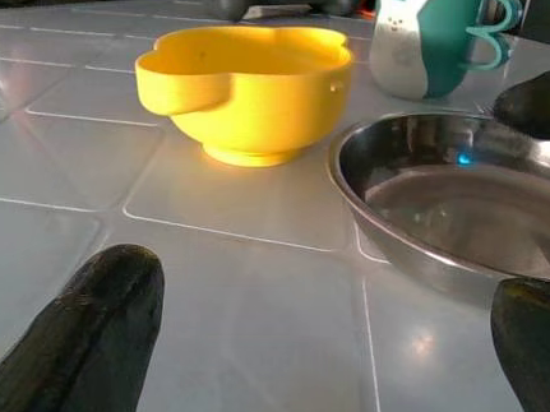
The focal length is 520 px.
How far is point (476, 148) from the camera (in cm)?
28.4
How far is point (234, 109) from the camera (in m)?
0.244
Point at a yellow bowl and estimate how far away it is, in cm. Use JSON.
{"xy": [257, 93], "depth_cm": 23.9}
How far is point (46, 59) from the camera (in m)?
0.440
